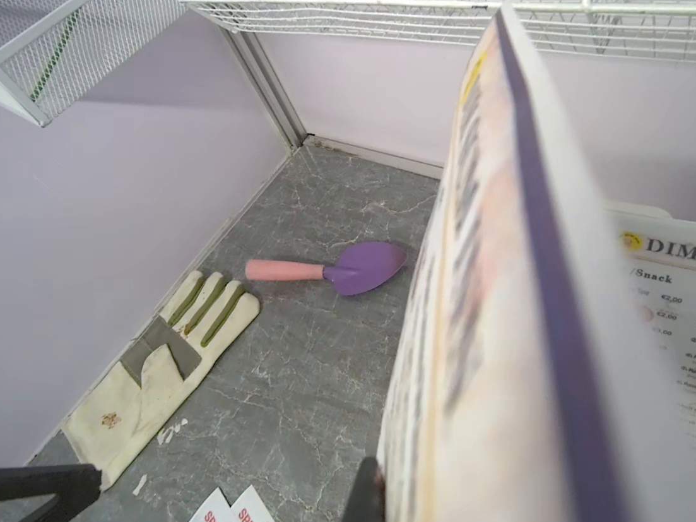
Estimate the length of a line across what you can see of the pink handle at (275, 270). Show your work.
Real size ≈ 10.1 cm
Edge pixels: (245, 270), (323, 270)
Size in the image = 323 − 245 = 78 px
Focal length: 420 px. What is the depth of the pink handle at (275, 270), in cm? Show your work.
Depth = focal length × real size ÷ size in the image = 420 × 10.1 ÷ 78 = 54.4 cm
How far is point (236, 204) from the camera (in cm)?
71.3
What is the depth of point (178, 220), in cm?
63.9
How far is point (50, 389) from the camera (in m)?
0.551
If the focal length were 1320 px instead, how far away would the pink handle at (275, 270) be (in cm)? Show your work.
Depth = focal length × real size ÷ size in the image = 1320 × 10.1 ÷ 78 = 170.9 cm
